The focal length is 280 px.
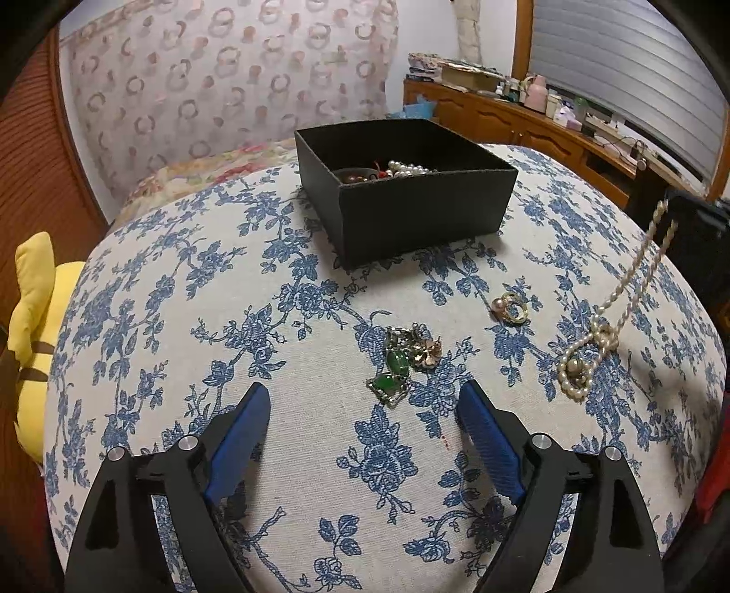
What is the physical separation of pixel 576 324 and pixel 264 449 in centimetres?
19.3

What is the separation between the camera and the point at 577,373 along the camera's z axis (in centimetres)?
12.1

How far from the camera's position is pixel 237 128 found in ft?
4.901

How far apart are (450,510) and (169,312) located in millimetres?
191

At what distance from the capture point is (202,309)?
0.501 feet

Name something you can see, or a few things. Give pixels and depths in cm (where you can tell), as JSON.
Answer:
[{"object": "blue-flowered cloth", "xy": [283, 346], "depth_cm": 13.8}, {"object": "gold ring", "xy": [513, 308]}, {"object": "black box", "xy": [405, 192], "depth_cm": 14.0}, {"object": "pearl necklace", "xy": [593, 337]}]

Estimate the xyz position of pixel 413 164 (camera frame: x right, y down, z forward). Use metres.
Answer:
(0.049, -0.147, 0.253)

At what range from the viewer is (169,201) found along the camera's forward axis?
0.801 metres

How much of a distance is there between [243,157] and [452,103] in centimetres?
133.6

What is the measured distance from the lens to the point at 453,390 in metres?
0.123

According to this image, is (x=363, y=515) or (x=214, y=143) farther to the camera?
(x=214, y=143)

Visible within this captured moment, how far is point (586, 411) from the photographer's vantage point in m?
0.110

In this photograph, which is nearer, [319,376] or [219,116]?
[319,376]

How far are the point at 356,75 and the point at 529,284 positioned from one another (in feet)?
7.059

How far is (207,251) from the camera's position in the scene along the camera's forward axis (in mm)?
187

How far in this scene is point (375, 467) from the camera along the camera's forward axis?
0.336ft

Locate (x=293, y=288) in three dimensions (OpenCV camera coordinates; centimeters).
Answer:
(-4.2, -1.3, 16.2)

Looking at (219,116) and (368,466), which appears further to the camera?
(219,116)
